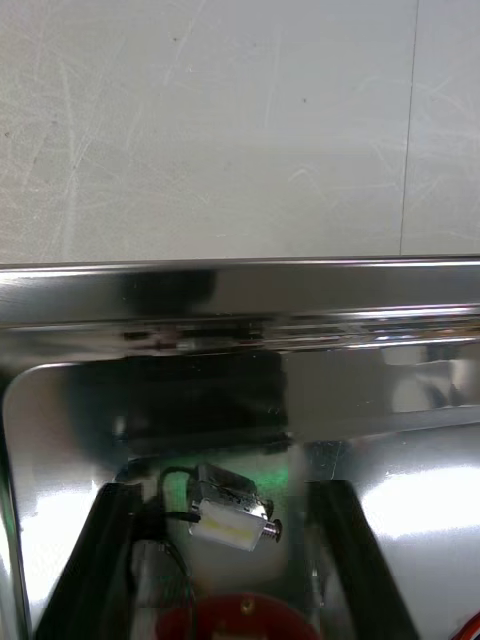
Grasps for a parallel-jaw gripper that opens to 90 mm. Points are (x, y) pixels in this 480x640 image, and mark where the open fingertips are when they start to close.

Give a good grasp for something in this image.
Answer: [[196, 551], [245, 456]]

